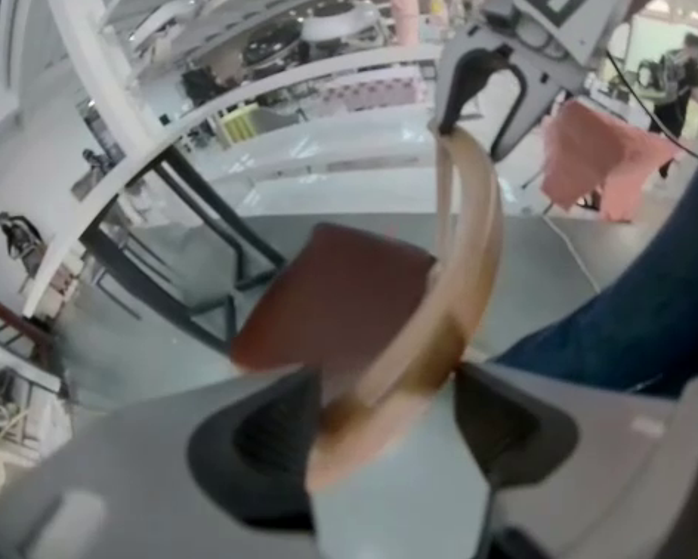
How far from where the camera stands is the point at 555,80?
82 millimetres

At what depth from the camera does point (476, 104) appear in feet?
2.83

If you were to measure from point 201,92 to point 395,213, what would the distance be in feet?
5.33

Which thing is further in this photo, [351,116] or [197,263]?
[197,263]

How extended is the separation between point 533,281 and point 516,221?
1.139ft

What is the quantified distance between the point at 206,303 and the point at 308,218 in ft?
2.40

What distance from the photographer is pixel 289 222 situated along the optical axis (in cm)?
133.0

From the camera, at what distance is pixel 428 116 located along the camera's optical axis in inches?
35.76

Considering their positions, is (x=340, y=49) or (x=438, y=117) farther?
(x=340, y=49)

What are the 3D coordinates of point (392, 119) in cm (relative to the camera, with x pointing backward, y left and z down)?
(-99.0, -21.1, -85.9)

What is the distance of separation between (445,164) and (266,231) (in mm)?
1308

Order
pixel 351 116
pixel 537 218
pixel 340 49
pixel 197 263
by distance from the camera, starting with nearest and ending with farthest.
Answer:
pixel 340 49 → pixel 537 218 → pixel 351 116 → pixel 197 263

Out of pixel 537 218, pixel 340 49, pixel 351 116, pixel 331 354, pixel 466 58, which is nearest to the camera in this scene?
pixel 466 58

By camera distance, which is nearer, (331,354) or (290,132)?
(331,354)

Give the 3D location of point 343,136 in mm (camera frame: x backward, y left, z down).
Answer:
(-1008, 45, -730)

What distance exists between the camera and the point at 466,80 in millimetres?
144

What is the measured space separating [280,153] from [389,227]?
0.75 metres

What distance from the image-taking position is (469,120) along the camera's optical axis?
0.79m

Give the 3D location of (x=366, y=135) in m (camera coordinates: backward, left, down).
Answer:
(-0.948, -0.066, -0.703)

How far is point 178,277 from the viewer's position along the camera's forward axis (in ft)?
4.43

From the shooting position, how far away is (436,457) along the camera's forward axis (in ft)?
1.80

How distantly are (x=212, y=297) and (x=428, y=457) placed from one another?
1204 mm

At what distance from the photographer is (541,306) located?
2.114 ft
